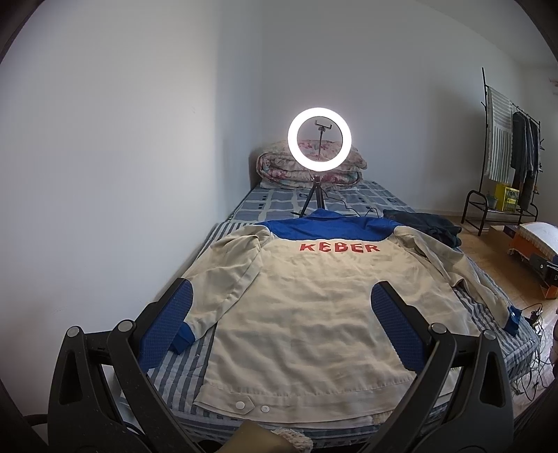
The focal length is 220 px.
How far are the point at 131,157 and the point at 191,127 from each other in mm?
305

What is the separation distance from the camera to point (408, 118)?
5.238 ft

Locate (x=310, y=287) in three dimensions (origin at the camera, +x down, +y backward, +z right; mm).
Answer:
(159, -503, 78)

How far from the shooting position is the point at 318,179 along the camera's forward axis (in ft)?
2.955

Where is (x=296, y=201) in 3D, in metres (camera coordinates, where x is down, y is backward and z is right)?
(-0.116, -1.189, 0.103)

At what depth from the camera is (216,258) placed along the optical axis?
617 mm

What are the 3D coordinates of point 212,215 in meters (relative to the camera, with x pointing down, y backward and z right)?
(-0.029, -0.832, -0.262)

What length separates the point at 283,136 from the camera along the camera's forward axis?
5.912ft

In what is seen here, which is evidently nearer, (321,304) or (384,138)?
(321,304)

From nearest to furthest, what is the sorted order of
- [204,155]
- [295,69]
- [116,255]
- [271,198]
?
[116,255], [204,155], [271,198], [295,69]

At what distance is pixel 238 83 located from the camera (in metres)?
1.013

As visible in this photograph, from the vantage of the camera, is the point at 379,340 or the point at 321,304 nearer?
the point at 379,340

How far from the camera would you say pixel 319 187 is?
913mm

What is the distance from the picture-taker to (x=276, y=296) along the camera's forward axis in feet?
1.570

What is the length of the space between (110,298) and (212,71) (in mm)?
847

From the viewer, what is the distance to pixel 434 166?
1704mm

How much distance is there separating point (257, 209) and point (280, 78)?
134.7 centimetres

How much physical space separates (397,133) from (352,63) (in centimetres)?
78.2

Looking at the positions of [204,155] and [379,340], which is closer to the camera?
[379,340]

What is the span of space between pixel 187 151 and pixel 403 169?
191.1 cm

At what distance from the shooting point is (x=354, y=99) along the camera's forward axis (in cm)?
161.7

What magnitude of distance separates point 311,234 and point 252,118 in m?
1.072

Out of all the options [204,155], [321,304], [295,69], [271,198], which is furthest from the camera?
[295,69]
